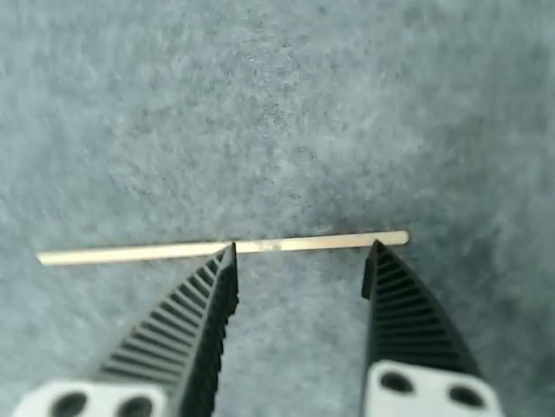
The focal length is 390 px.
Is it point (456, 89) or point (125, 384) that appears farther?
point (456, 89)

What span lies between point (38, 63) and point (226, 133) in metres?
0.114

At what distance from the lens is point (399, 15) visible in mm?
164

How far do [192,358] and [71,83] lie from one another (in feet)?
0.586

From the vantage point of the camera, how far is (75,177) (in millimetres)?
201

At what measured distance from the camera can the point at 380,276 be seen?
11.1 cm

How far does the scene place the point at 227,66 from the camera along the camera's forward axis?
0.186 m

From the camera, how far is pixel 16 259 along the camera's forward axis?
198mm

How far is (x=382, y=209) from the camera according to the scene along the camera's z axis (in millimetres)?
160

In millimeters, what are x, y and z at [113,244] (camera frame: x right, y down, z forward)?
(-76, 20, 192)

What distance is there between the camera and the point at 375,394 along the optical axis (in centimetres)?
7.1

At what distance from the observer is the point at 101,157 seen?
0.654 ft

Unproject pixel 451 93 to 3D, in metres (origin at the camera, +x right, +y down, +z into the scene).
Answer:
(0.072, -0.044, 0.158)

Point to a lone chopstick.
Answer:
[131, 252]

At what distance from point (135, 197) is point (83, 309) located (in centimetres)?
5.9

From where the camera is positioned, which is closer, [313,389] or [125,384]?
[125,384]

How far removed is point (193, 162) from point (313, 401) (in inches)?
4.62
